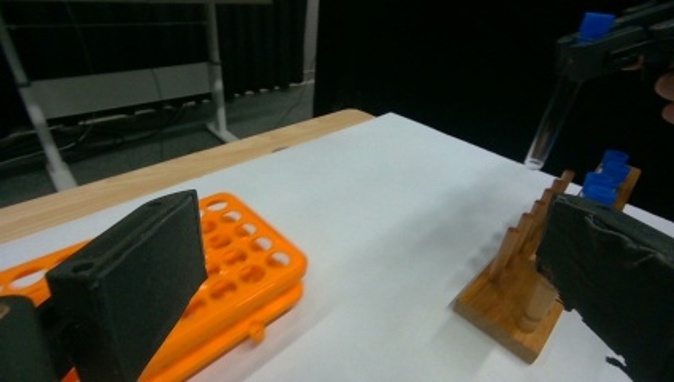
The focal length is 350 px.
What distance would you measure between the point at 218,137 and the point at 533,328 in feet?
6.11

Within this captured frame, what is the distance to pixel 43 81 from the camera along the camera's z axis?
1.31 m

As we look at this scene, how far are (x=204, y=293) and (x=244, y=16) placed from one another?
2.30m

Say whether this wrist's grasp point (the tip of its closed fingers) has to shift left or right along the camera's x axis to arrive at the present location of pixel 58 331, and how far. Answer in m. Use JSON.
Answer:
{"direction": "left", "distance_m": 0.054}

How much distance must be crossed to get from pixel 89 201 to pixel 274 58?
7.454ft

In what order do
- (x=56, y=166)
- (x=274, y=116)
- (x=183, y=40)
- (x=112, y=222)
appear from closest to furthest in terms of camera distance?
(x=112, y=222)
(x=56, y=166)
(x=183, y=40)
(x=274, y=116)

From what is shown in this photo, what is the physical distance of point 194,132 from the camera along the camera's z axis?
1922 mm

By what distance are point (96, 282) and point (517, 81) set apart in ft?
3.36

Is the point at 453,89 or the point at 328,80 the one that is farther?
the point at 328,80

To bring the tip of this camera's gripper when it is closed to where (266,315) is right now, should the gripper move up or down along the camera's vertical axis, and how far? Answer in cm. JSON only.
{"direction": "down", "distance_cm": 8.3}

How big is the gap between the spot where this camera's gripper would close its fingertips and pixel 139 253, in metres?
0.07

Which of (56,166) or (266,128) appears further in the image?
(266,128)

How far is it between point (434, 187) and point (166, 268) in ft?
1.39

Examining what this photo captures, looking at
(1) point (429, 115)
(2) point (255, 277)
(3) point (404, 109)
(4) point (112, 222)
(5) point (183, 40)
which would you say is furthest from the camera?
(5) point (183, 40)

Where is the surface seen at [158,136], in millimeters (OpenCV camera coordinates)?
(-969, -300, 1859)

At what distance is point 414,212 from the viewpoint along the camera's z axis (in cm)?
40.8

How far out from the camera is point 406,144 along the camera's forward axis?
0.57 m

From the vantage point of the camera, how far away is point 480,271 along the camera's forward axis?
33.5cm

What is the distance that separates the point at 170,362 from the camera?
0.675ft

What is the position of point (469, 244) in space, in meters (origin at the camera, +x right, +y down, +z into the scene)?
(0.142, 0.056, 0.369)

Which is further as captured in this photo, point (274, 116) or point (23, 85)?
point (274, 116)

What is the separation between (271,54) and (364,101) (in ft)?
4.29

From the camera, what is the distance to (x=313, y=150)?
1.690 ft

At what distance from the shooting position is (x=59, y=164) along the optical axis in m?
1.42

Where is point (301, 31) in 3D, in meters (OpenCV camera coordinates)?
(-0.263, -1.173, 2.514)

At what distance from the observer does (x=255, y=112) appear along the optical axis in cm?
224.0

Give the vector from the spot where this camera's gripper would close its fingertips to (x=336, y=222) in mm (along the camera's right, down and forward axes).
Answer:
(-11, 26, 266)
